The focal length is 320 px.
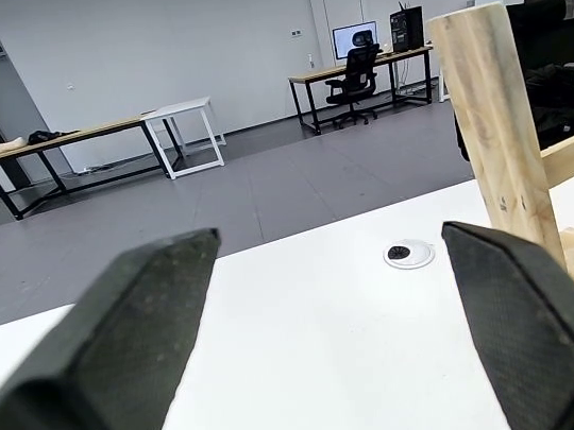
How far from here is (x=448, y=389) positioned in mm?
238

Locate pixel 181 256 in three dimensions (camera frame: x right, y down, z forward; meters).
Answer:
(-0.024, 0.010, 0.076)

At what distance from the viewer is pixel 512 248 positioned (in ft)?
0.211

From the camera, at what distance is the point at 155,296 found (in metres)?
0.067

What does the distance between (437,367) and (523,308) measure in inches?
9.39

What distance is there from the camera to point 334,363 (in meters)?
0.286

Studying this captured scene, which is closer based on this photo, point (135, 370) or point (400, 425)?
point (135, 370)

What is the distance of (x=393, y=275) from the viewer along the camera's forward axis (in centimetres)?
37.0

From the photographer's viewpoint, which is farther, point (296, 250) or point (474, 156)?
point (296, 250)

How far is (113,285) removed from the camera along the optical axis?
63 mm

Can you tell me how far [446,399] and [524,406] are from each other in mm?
215

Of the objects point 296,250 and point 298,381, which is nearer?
point 298,381

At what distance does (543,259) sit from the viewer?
0.199 ft

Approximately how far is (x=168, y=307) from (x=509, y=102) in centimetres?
19.7

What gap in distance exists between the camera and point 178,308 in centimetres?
7.4

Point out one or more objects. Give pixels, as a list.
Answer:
- stool leg [497, 131]

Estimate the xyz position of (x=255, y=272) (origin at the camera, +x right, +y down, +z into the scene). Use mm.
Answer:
(-42, 78, 438)

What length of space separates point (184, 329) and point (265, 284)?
34.2cm
